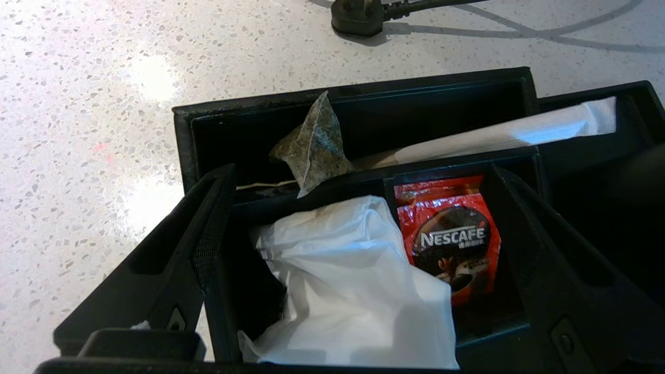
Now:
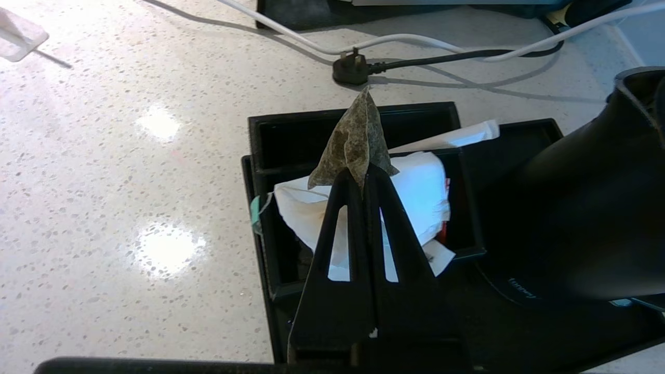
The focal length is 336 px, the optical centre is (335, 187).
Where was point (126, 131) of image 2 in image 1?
[28, 115]
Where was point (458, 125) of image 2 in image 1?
[533, 108]
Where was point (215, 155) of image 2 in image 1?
[161, 149]
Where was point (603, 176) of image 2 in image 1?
out of view
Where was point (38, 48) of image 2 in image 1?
out of view
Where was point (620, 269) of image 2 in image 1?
out of view
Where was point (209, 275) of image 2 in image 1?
hidden
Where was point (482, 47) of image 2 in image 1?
out of view
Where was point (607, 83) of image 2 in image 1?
out of view
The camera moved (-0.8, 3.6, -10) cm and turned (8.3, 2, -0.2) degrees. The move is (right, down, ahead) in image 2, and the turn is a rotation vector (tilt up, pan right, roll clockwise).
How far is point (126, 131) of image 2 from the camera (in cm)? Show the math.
In image 1: (28, 115)
Lens distortion: small
Corrected for the turn = (28, 115) rotated by (-8.3, -2, 0.2) degrees = (13, 162)
Parallax in x = 13 - 126 = -113 px
Pixels from centre = 13 - 335 = -322 px
Depth = (focal length * move right - pixels from centre * move ahead) / parallax = (336 * (-0.8) - (-322) * (-10)) / (-113) = (-268.8 - 3220) / (-113) = -3488.8 / (-113) = 30.9 cm
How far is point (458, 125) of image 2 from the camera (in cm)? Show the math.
In image 1: (533, 108)
Lens distortion: small
Corrected for the turn = (533, 108) rotated by (-8.3, -2, 0.2) degrees = (513, 160)
Parallax in x = 513 - 458 = 55 px
Pixels from centre = 513 - 335 = 178 px
Depth = (focal length * move right - pixels from centre * move ahead) / parallax = (336 * (-0.8) - 178 * (-10)) / 55 = (-268.8 - (-1780)) / 55 = 1511.2 / 55 = 27.5 cm
